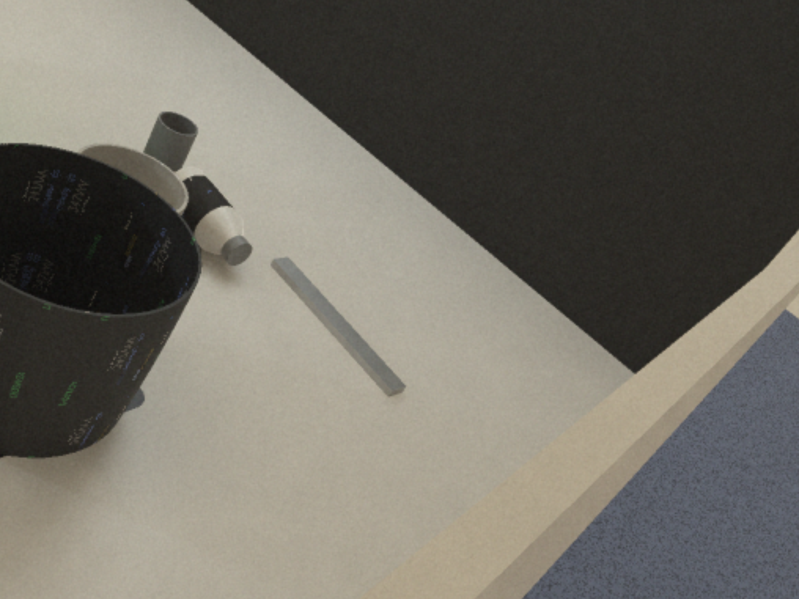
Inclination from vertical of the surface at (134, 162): 3°
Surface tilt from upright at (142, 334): 1°
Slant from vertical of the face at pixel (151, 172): 3°
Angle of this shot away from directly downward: 61°
